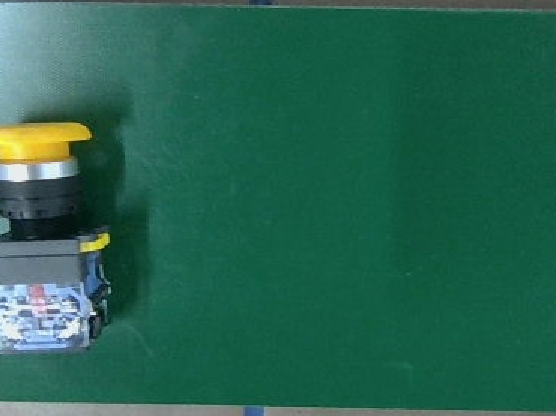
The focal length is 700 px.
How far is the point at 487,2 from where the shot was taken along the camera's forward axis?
31.8 centimetres

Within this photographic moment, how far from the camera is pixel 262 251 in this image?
0.858 feet

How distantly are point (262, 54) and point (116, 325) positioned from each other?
0.114 m

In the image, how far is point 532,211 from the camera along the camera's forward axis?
0.259m

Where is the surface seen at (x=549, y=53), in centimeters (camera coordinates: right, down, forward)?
(9.7, -5.5, 25.3)

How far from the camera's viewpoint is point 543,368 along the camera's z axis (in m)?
0.263

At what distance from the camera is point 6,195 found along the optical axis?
0.789ft

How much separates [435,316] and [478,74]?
0.090 metres

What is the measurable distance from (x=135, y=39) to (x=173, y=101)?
0.082 ft

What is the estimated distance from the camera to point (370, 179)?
25.9cm

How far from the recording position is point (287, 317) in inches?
10.35

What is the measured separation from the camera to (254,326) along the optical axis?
0.263m

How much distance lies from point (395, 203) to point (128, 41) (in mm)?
113

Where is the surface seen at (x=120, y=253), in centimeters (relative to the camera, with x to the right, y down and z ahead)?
(-5.9, 1.7, 26.2)

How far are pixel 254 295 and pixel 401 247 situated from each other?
58mm

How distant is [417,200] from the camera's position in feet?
0.851

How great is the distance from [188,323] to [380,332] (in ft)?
0.240

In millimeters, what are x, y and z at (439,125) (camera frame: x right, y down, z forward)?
(59, -30, 257)
